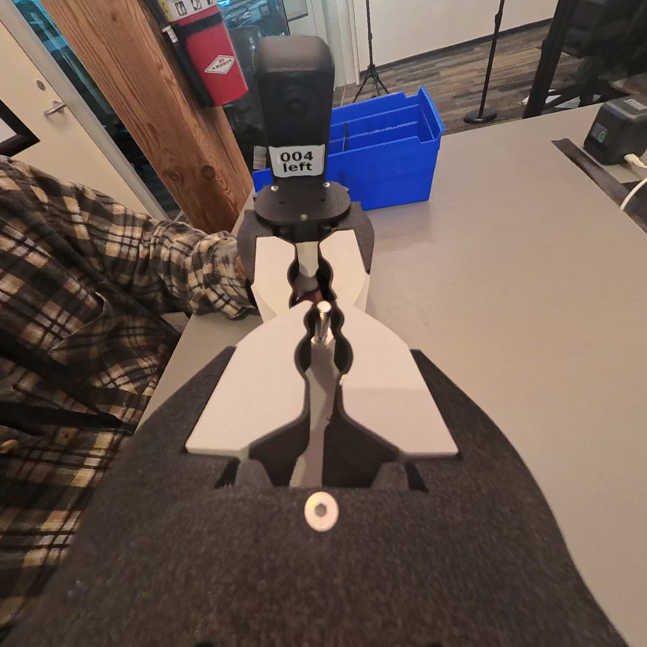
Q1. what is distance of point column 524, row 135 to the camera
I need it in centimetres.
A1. Around 50.0 centimetres.

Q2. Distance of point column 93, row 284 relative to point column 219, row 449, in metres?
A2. Around 0.401 metres.

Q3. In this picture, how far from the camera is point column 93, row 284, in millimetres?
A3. Around 347 millimetres.

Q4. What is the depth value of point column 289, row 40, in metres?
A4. Around 0.142 metres.

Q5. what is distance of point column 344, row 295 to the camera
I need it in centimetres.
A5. Around 16.3 centimetres.

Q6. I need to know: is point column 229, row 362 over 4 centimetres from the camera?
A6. Yes.

